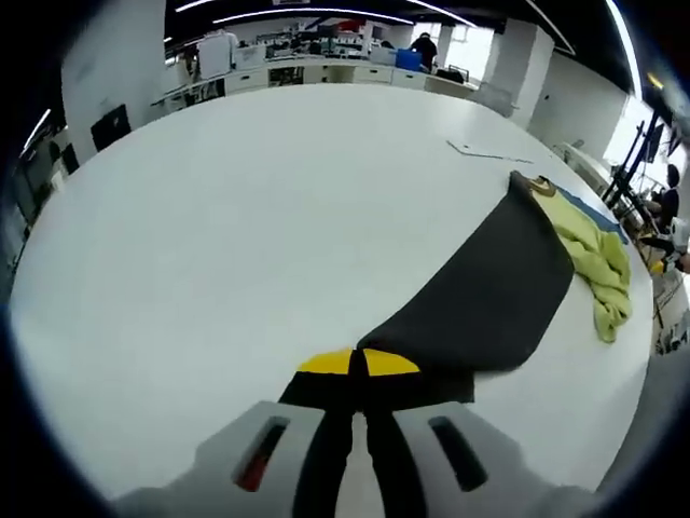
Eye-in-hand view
* **viewer distance to point (387,237):** 0.198 m
* **depth reading for point (499,309):** 0.155 m
* **point (428,167) depth estimate:** 0.290 m
* **depth of point (238,207):** 0.206 m
* **point (354,178) or point (194,275) in front:** point (194,275)
